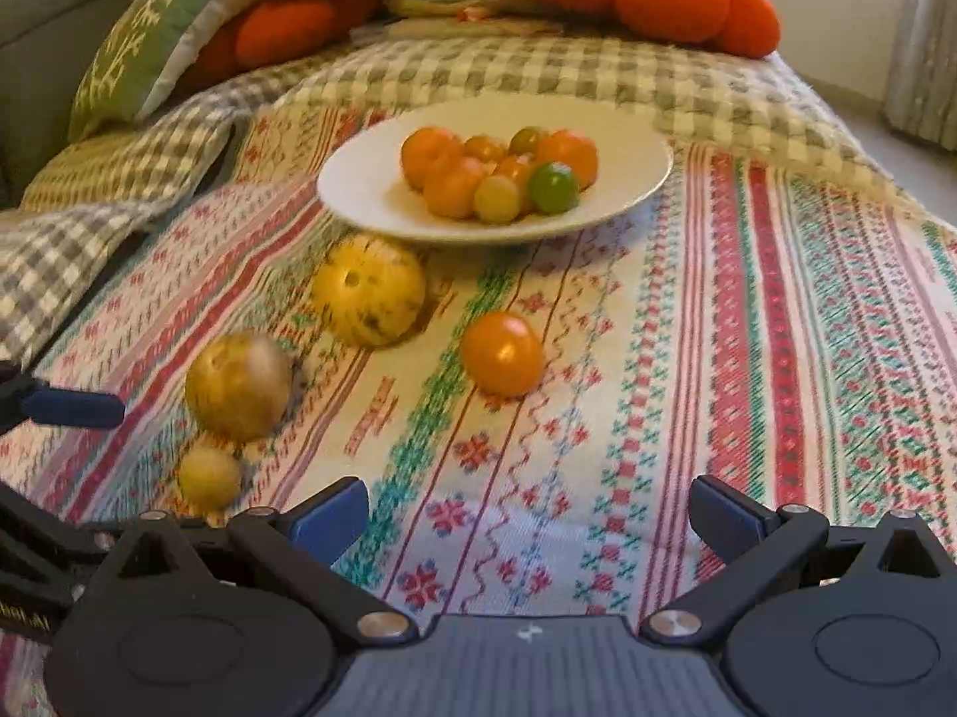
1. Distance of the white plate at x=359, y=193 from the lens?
Depth: 26.7 cm.
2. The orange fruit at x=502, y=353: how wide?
About 3.2 cm, judging by the image.
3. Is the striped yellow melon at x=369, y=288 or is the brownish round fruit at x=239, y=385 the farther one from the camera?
Farther: the striped yellow melon
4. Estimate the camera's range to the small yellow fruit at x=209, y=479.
Roughly 16.0 cm from the viewpoint.
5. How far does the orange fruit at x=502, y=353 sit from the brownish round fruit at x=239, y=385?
Roughly 10.6 cm in a straight line.
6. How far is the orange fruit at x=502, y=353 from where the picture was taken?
The orange fruit at x=502, y=353 sits about 19.0 cm away.
